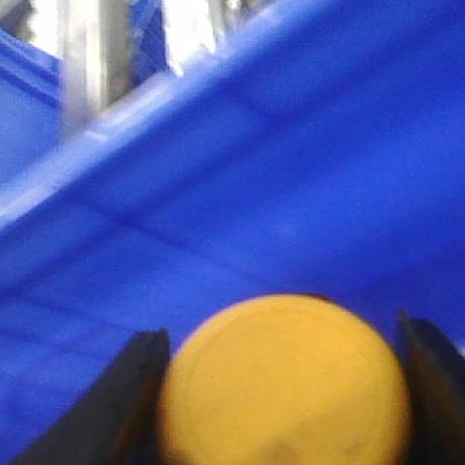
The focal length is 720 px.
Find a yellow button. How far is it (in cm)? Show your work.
Location: (287, 419)
Endpoints: (159, 420), (410, 420)
Apparent size = 410 - 159 = 251 px
Actual size ≈ 3.5 cm
Depth = focal length × actual size / apparent size = 720 × 3.5 / 251 = 10.0 cm
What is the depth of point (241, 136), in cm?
23.4
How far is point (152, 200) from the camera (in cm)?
25.3
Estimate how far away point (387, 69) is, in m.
0.222
